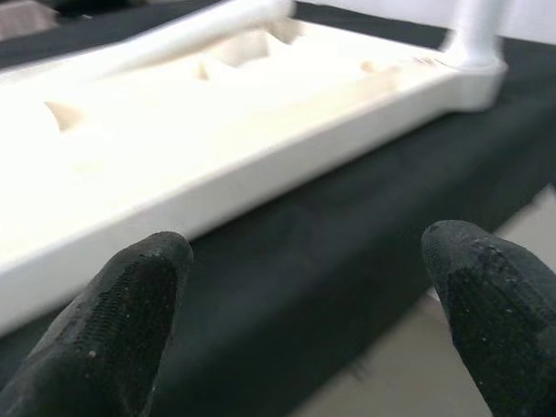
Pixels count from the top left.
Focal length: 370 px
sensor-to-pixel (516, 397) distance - 7 cm.
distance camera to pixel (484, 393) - 7 cm.
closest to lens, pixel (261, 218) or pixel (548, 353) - Pixel (548, 353).
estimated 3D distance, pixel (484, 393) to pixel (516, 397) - 1 cm.
